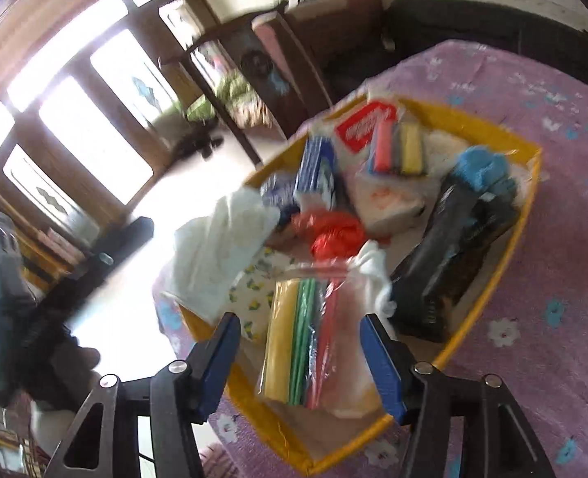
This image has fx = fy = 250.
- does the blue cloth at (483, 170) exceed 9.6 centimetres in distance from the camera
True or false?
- true
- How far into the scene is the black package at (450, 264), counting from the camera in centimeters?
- ~13.1 centimetres
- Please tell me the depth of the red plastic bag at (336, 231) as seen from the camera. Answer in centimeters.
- ~18.2 centimetres
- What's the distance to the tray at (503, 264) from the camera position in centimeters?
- ~11.0 centimetres
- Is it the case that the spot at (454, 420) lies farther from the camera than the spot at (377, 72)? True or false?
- false
